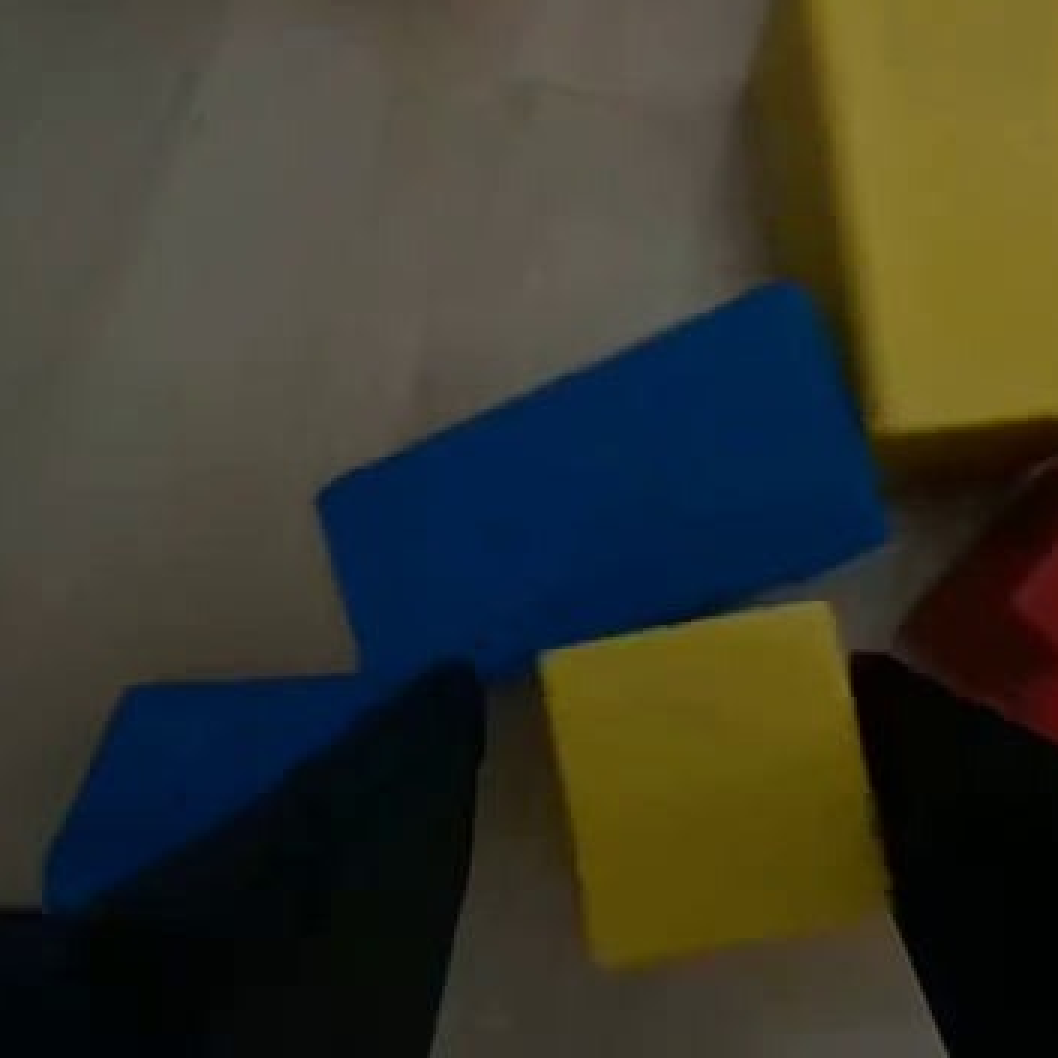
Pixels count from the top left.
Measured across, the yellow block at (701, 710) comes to 3 cm.
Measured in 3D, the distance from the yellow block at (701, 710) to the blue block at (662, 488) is 3 cm.
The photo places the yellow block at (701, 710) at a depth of 9 cm.
